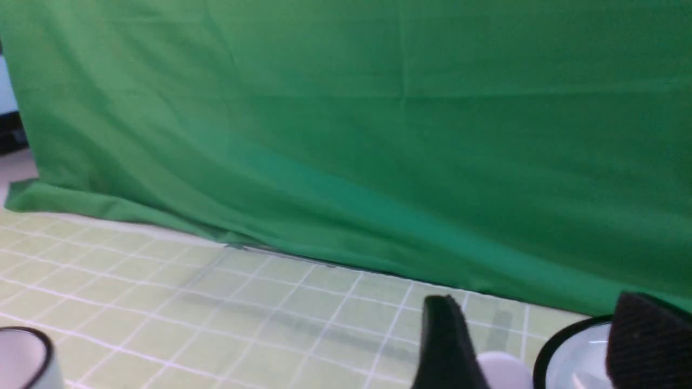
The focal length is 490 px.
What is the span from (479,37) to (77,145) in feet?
1.57

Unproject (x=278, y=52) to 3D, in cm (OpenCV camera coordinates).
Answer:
(-6.8, -13.4, 43.5)

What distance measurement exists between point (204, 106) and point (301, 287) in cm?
20.8

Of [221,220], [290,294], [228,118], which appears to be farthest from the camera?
[221,220]

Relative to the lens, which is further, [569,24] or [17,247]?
[17,247]

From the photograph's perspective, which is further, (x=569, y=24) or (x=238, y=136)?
(x=238, y=136)

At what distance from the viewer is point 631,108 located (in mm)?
340

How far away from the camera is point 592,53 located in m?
0.34

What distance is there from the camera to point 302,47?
0.42m

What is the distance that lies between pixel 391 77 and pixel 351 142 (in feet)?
0.23

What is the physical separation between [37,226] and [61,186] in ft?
0.22

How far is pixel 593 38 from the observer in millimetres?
334

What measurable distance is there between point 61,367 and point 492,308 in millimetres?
328

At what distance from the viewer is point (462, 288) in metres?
0.42

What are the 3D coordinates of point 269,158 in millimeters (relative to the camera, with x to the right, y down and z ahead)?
(-84, -44, 478)

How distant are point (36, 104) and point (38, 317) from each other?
0.992 ft

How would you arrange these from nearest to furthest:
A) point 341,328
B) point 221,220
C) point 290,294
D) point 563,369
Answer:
point 563,369 < point 341,328 < point 290,294 < point 221,220

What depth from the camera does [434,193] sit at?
0.42 meters

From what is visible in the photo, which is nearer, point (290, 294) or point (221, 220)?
point (290, 294)

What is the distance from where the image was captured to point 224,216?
0.52 metres

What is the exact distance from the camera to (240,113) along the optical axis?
1.563 feet

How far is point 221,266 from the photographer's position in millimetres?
473

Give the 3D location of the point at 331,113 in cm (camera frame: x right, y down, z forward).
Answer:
(-2.2, -8.0, 43.6)
